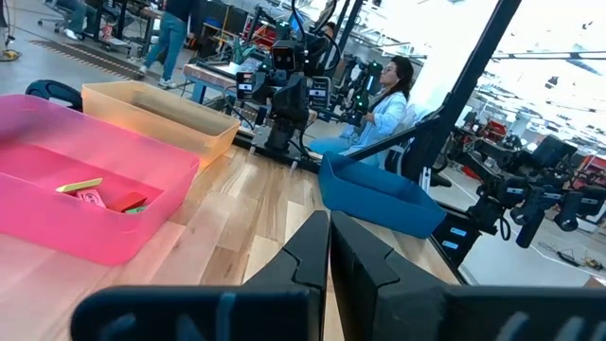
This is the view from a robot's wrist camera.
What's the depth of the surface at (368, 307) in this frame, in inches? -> 2.6 in
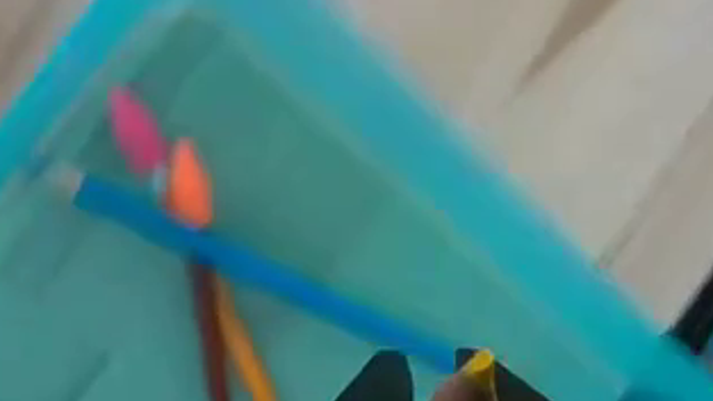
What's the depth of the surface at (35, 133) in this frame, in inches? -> 8.5 in
